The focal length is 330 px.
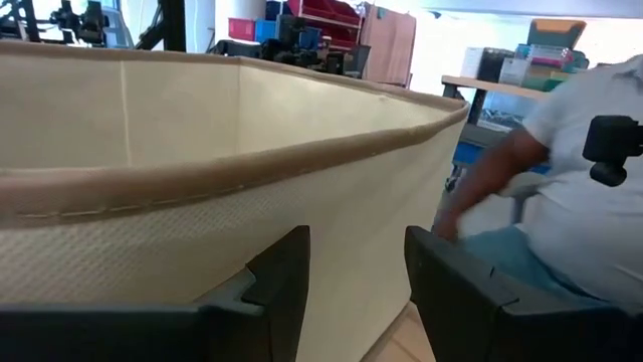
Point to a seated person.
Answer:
[582,201]

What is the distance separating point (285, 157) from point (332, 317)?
0.326 ft

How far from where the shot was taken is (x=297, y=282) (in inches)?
3.29

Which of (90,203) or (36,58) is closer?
(90,203)

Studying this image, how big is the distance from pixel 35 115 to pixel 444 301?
317 mm

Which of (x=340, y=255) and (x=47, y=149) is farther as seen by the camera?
(x=47, y=149)

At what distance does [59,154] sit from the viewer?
10.44 inches

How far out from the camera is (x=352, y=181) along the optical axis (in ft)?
0.403

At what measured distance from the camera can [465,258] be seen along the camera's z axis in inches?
3.02

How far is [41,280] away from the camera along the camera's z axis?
6.5cm

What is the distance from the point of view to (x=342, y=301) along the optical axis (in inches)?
6.35

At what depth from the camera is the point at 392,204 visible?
0.159 meters

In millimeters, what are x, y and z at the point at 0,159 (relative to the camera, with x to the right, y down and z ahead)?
(-241, -18, 240)

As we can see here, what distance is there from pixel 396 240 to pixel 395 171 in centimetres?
5.6

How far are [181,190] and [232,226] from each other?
19 mm

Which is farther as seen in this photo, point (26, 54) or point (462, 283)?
point (26, 54)

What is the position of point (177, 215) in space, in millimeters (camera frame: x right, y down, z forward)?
(-34, 7, 76)

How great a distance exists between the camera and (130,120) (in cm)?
29.8
